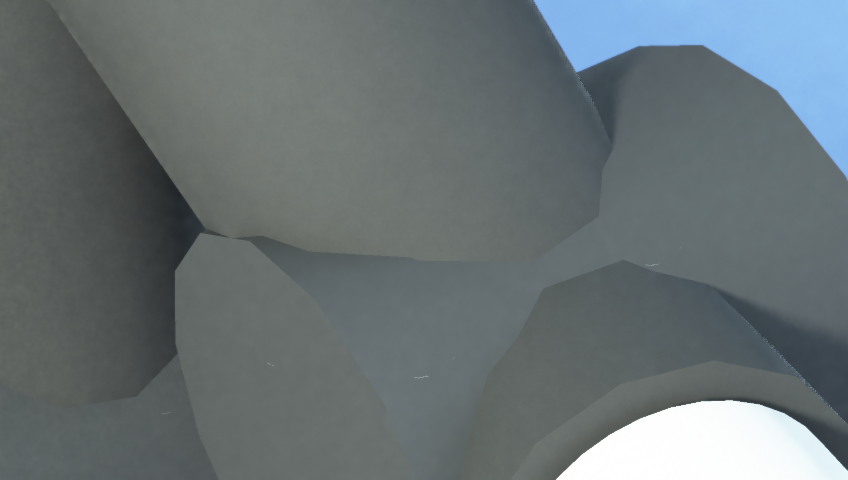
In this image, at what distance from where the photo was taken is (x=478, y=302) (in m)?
0.39

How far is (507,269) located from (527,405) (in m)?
0.03

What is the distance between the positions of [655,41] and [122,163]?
231.4cm

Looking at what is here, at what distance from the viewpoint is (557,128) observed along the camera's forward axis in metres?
0.40

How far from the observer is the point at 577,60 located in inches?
105.71

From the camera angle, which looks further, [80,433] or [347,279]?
[80,433]

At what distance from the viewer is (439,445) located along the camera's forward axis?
0.37m

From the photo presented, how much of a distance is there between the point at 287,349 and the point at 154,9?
7.0 cm

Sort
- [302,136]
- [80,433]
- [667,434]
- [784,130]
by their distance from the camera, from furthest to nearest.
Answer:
[80,433], [784,130], [302,136], [667,434]

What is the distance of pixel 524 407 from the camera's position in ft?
1.21

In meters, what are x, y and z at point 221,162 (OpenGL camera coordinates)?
(-0.037, 0.014, -0.388)

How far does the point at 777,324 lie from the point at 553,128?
0.190 ft

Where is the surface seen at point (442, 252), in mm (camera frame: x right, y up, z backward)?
(3, -2, -389)

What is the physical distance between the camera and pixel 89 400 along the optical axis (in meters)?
0.48

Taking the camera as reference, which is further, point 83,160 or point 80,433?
point 80,433

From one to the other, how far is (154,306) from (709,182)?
0.432 ft

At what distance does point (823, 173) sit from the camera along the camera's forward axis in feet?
1.37

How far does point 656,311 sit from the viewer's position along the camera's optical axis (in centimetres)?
38.1

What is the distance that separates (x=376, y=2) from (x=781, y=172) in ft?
0.31

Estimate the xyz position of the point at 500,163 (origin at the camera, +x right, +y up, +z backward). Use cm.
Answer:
(1.4, 1.4, -38.9)

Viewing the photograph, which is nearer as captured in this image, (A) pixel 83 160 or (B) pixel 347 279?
(B) pixel 347 279

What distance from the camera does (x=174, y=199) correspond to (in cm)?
45.9

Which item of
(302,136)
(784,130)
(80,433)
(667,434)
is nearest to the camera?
(667,434)
